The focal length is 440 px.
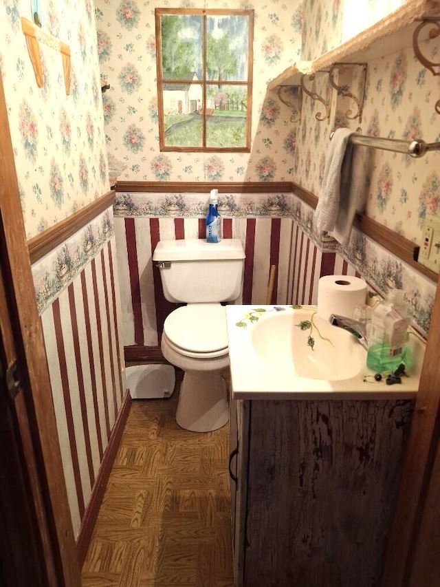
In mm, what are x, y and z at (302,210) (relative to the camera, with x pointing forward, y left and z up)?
(2154, -401, 406)

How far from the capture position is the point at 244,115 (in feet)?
7.38

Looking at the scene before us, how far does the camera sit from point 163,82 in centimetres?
218

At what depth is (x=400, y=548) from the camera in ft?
3.32

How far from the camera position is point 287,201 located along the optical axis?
94.9 inches

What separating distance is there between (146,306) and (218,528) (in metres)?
1.31

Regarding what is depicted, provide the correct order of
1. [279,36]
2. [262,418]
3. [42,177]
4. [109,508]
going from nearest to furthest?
[262,418] → [42,177] → [109,508] → [279,36]

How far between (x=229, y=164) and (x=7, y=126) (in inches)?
64.0

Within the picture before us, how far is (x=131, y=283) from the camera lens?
253 cm

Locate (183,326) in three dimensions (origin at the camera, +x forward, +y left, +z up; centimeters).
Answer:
(204, 17, -15)

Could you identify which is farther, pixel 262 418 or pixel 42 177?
pixel 42 177

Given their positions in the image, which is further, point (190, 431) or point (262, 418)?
point (190, 431)

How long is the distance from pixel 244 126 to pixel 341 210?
3.55ft

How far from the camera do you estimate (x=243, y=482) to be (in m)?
1.04

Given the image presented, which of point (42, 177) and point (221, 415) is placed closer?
point (42, 177)

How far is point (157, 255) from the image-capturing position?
2244mm

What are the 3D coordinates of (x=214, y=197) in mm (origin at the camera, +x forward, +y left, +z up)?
(2320, 27, 506)

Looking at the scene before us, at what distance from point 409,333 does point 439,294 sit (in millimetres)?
241

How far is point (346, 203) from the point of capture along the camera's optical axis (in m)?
1.38

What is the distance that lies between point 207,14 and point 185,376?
172 centimetres

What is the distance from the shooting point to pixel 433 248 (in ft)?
3.18

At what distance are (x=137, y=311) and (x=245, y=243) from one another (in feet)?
2.45

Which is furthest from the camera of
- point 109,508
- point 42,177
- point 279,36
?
point 279,36
